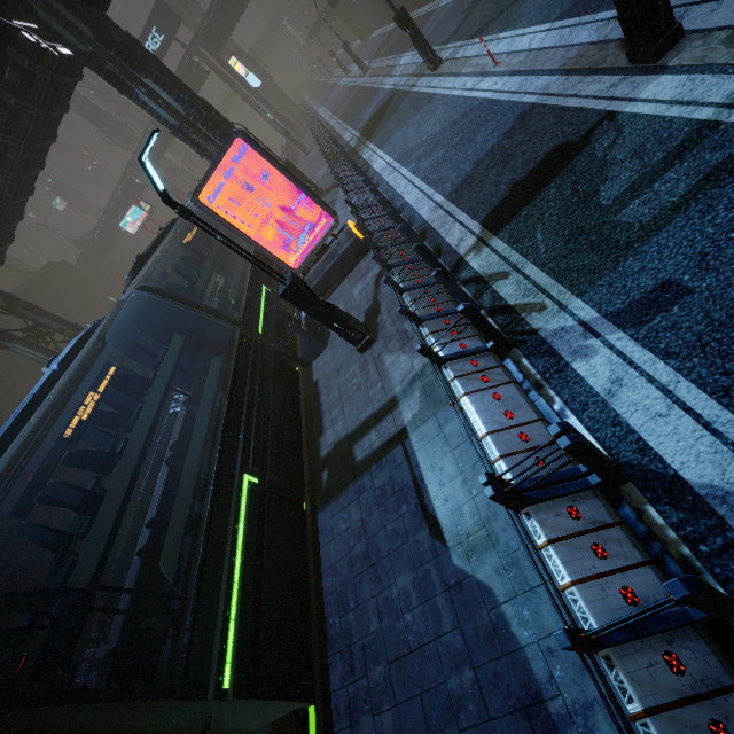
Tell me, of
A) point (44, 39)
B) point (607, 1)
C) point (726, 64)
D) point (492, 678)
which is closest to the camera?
point (492, 678)

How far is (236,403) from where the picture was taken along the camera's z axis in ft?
27.2

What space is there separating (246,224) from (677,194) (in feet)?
52.0

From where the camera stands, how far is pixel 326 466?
26.3 ft

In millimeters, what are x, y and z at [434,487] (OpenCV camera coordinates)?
(1030, 1857, 5633)

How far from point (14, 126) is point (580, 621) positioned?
20.2m

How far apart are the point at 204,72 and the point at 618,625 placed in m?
47.9

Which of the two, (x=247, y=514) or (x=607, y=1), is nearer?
(x=247, y=514)

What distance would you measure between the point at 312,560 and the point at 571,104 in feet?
36.8

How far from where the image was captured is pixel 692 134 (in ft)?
17.1

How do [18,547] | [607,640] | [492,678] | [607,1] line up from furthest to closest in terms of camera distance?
1. [18,547]
2. [607,1]
3. [492,678]
4. [607,640]

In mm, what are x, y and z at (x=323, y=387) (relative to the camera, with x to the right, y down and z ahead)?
(-1148, 536, 9797)

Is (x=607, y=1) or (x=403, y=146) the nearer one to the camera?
(x=607, y=1)

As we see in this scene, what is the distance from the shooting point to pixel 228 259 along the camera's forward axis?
675 inches

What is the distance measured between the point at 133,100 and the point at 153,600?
15.9 m

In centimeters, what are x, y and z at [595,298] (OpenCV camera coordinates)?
(319, -95, 511)

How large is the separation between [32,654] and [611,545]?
58.0ft

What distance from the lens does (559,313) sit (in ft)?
17.9

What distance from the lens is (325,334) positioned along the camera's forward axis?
11352 mm

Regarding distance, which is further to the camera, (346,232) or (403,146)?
(403,146)

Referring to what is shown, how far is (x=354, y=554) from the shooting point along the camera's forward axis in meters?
6.19

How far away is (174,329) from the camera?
988cm

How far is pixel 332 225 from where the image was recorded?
1142 centimetres
